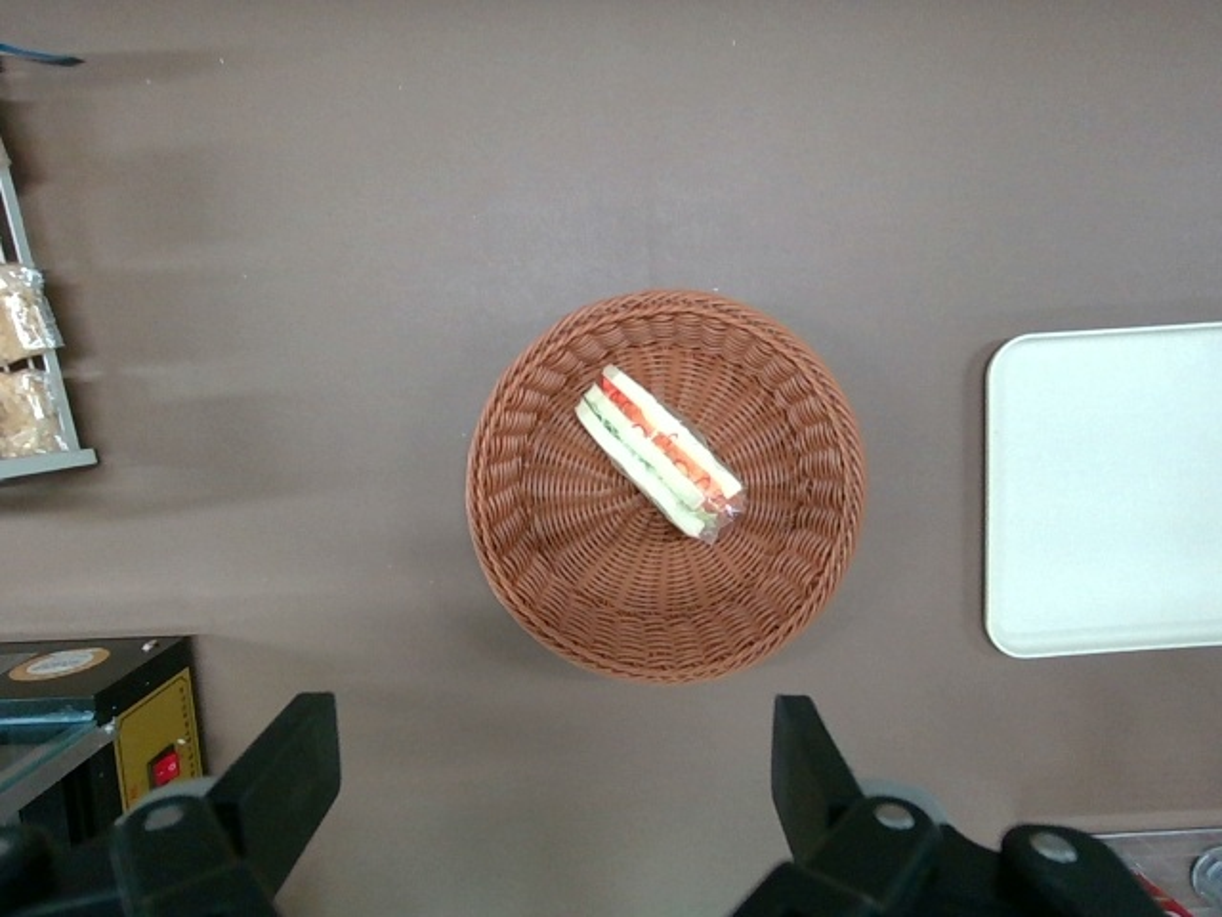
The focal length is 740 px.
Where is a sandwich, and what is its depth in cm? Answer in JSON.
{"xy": [655, 451], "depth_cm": 49.7}
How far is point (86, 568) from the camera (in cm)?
60.5
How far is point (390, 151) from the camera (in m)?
0.564
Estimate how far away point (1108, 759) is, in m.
0.631
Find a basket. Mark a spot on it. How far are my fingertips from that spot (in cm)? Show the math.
Where the fingertips would meet: pixel (561, 705), depth ≈ 16.3 cm
Basket: pixel (535, 554), depth ≈ 58.7 cm
Forward = object depth - fingertip depth = 58.7 - 16.3 = 42.4 cm
Right of the fingertips ≈ -5.2 cm
Down from the fingertips ≈ 1.6 cm
Distance = √(forward² + right² + down²) = √(42.4² + (-5.2)² + 1.6²) = 42.7 cm
